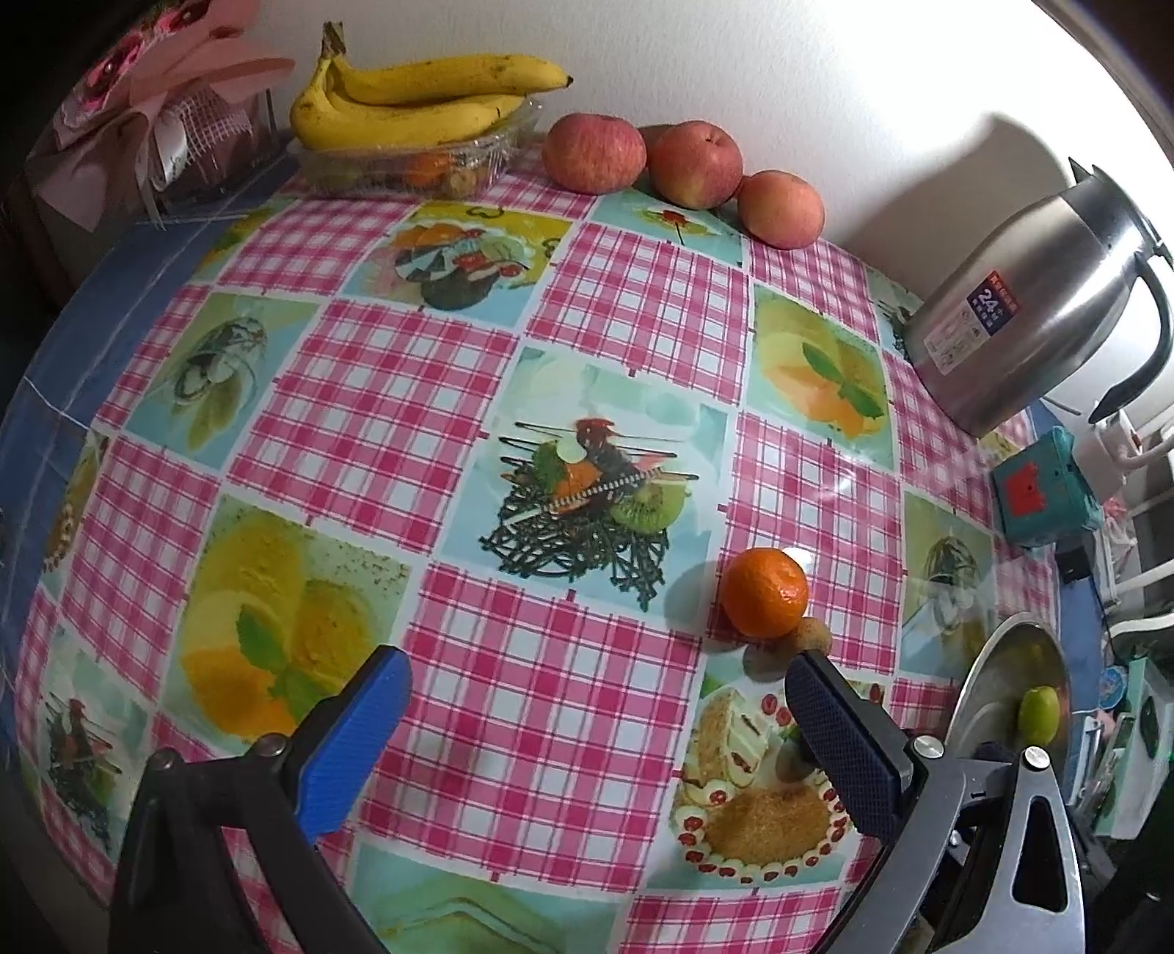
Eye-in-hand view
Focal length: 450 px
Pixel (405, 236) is 0 mm above the tabletop.
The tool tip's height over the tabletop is 51 mm.
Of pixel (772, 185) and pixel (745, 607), pixel (772, 185) is higher.
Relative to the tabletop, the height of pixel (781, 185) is 51 mm.
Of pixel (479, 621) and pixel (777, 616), pixel (777, 616) is higher.
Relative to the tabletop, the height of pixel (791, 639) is 18 mm.
